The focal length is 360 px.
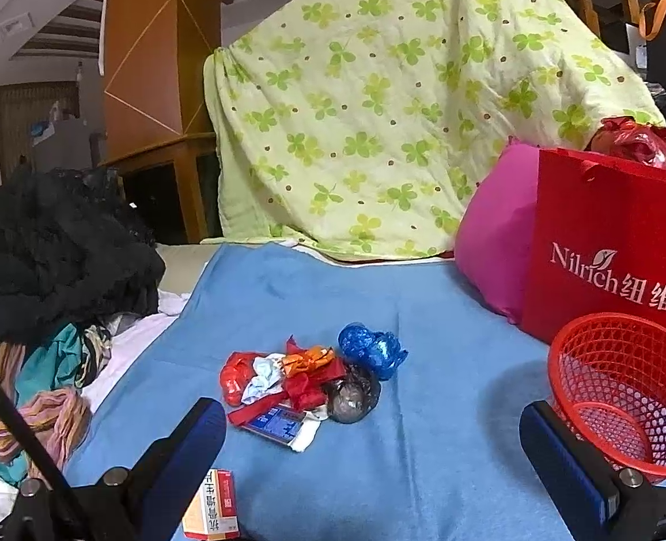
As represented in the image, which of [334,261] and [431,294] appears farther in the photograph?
[334,261]

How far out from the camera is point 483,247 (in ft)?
2.23

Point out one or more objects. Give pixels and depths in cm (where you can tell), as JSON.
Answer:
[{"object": "pink pillow", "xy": [497, 242], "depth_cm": 63.8}, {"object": "red mesh basket", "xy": [635, 392]}, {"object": "red paper bag", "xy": [635, 259], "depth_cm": 32.8}, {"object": "green flowered quilt", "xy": [393, 92], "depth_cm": 110.1}, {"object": "blanket", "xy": [422, 466], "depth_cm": 35.2}]

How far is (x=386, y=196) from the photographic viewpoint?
1150mm

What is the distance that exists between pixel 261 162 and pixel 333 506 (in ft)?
3.50

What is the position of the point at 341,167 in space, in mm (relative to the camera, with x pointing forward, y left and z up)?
(1185, -26, 353)

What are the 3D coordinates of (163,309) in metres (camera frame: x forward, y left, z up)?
(0.874, 0.458, -0.096)

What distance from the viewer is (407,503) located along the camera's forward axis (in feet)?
1.02

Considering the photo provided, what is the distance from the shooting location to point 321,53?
1108mm

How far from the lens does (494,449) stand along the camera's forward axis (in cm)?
35.5

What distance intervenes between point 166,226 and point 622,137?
54.15 inches

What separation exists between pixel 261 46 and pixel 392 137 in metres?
0.63

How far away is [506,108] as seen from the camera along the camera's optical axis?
80.1 cm

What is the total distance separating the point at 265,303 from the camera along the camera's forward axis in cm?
82.5

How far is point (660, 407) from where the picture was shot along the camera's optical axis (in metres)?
0.29

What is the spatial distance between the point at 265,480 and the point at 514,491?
0.29 metres

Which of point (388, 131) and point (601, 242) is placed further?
point (388, 131)

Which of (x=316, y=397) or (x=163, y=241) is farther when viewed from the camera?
(x=163, y=241)
